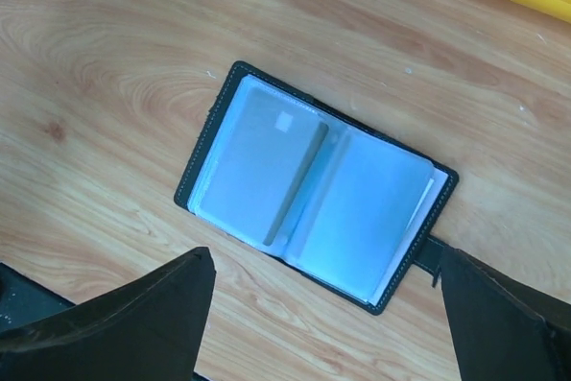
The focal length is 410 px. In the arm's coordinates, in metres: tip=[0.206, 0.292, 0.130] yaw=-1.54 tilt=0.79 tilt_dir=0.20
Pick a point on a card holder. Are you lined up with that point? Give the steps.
Card holder: pixel (311, 186)
Going straight down, the gripper lands at: (349, 222)
Gap right in the picture ≈ -0.023 m
Gap up in the picture ≈ 0.022 m
Picture right, in the arm's axes = (cos(yaw), sin(yaw)) = (cos(-1.54), sin(-1.54)) = (0.031, -1.000)
Picture up, in the arm's axes = (-sin(yaw), cos(yaw)) = (1.000, 0.031)
Move = gap right × picture right + gap up × picture up = -0.023 × (0.031, -1.000) + 0.022 × (1.000, 0.031) = (0.021, 0.024) m
Goal = tip + move = (0.206, 0.292) + (0.021, 0.024) = (0.227, 0.316) m
Length of the move = √(0.021² + 0.024²) = 0.032 m
Lined up (within 0.02 m)? 0.032 ≥ 0.02, so no
